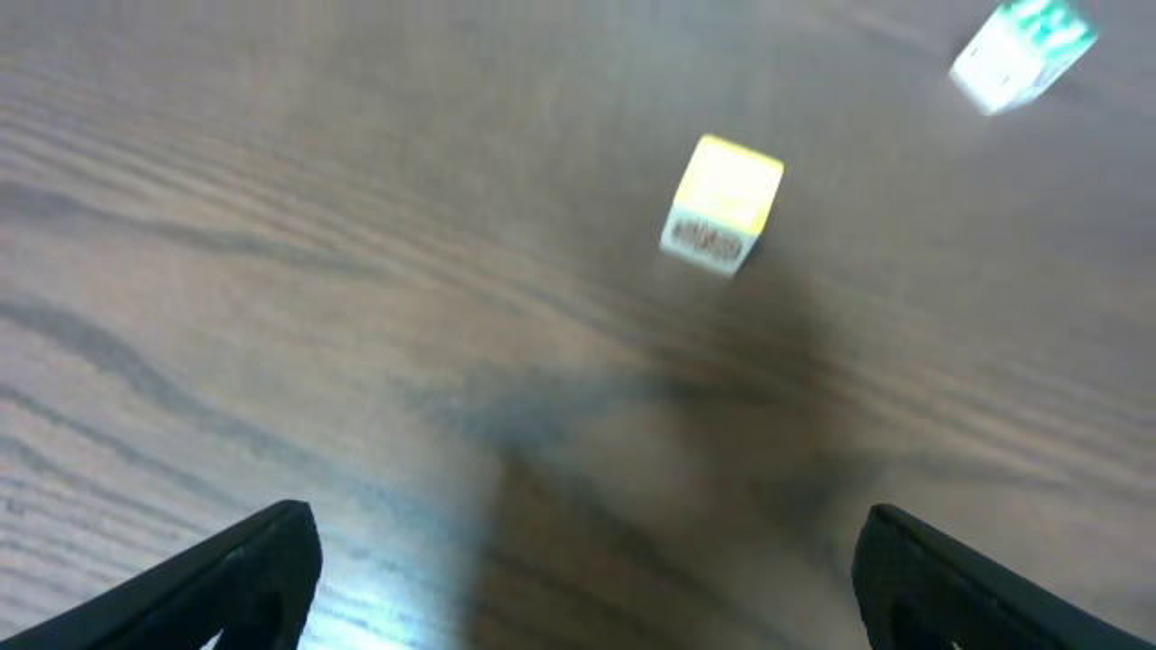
Test: the yellow block at pixel [732, 177] width greater than 0.06 meters? Format: JSON
Answer: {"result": false}
Let me know the depth of the yellow block at pixel [732, 177]. (in m) Format: JSON
Answer: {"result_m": 0.192}
